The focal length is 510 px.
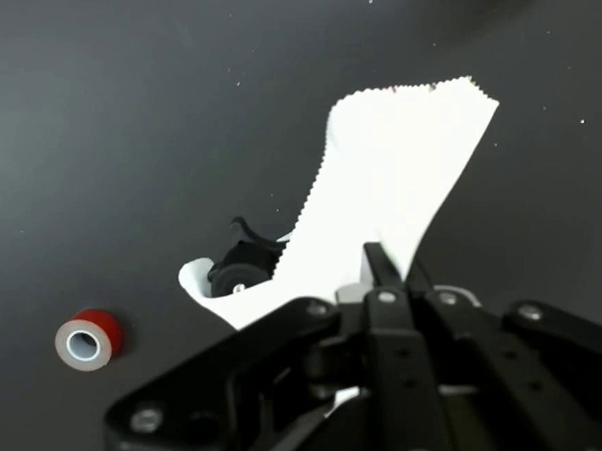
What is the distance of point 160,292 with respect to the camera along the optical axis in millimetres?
467

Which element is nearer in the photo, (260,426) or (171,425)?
(171,425)

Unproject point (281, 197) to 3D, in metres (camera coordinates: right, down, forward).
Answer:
(-0.017, -0.024, 0.435)

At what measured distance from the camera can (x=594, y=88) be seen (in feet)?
1.312

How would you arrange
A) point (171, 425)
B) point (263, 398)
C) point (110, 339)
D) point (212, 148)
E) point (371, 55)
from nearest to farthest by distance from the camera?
point (171, 425) < point (263, 398) < point (371, 55) < point (212, 148) < point (110, 339)

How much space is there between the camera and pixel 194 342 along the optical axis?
1.572 feet

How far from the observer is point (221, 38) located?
1.319ft

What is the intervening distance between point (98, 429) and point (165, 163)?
372 mm

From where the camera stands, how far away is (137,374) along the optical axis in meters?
0.492

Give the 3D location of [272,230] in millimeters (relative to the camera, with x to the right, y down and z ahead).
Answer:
(-25, 4, 444)

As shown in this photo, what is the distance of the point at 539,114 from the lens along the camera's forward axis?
1.335ft

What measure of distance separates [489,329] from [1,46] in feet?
1.478

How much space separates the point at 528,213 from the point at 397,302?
1.142ft

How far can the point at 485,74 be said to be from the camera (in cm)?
40.0

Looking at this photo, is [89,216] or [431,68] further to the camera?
[89,216]

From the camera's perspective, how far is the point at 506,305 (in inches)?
17.91

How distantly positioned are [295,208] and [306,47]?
13.3 cm
